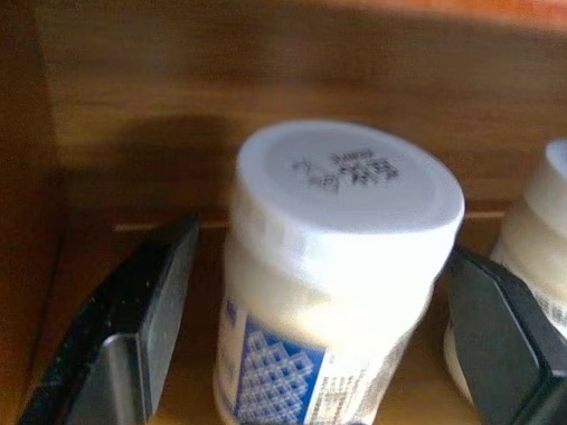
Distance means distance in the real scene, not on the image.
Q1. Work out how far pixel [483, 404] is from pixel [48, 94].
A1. 16.7 centimetres.

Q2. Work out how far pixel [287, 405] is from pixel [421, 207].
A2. 6.0 centimetres.

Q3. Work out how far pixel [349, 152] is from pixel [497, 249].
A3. 6.4 centimetres.

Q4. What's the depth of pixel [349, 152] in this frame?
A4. 10.6 centimetres.

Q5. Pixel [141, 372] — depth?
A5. 7.1 centimetres.

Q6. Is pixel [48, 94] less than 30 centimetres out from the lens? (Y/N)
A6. Y.

